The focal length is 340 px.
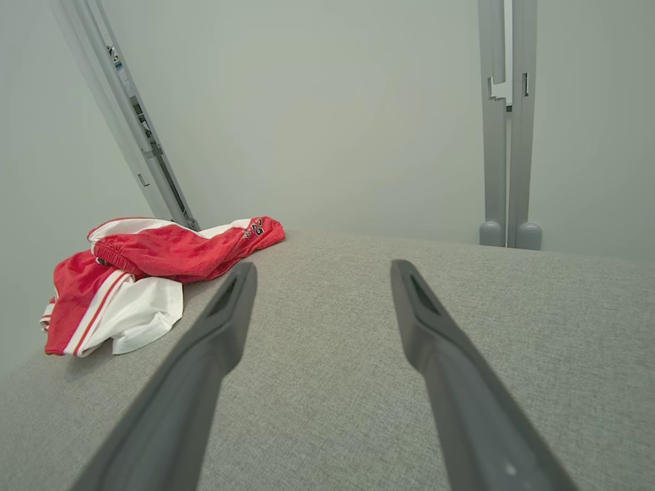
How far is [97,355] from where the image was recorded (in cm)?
36.7

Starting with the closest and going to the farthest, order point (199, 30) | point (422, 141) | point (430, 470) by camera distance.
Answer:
1. point (430, 470)
2. point (422, 141)
3. point (199, 30)

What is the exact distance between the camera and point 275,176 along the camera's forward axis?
0.931m

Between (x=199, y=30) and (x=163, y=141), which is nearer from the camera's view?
(x=199, y=30)

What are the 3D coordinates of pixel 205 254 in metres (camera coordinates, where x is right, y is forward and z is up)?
(-0.166, 0.450, -0.013)

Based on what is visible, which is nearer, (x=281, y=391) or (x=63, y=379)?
(x=281, y=391)

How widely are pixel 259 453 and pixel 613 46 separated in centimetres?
65.7

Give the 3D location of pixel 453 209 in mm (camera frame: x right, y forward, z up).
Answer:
(263, 716, 76)

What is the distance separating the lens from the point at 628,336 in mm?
239

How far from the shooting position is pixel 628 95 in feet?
1.592

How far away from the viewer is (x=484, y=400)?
6.8 centimetres

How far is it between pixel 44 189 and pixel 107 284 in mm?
543

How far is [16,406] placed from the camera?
33.3 cm

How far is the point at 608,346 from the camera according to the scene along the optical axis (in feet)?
0.768

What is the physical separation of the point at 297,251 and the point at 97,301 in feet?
0.826

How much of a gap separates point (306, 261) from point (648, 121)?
1.747 ft

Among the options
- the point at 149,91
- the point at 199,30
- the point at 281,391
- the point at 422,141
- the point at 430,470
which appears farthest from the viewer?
the point at 149,91

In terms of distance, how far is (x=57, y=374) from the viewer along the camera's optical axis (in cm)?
35.8

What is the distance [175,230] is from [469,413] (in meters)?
0.466

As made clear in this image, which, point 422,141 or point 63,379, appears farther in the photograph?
point 422,141

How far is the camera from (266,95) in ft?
2.654

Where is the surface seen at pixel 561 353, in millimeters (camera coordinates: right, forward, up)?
(161, 236, -75)

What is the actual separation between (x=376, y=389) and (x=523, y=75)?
1.815 ft
